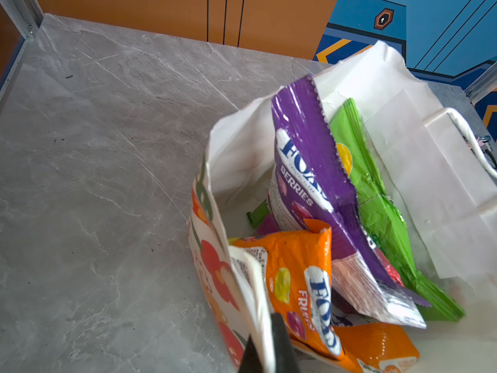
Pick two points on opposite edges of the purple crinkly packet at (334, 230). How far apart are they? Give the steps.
Actual size ≈ 11.0 cm
Endpoints: (271, 106), (381, 321)
Size in the image = sqrt((381 - 271)^2 + (321 - 106)^2) = 242 px
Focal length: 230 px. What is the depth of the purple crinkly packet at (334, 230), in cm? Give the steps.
Depth = focal length * actual size / size in the image = 230 * 11.0 / 242 = 10.5 cm
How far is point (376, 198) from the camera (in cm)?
17.7
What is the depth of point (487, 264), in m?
0.134
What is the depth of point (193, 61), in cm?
48.5
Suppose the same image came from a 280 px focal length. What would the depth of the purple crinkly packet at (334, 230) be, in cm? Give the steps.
Depth = focal length * actual size / size in the image = 280 * 11.0 / 242 = 12.7 cm
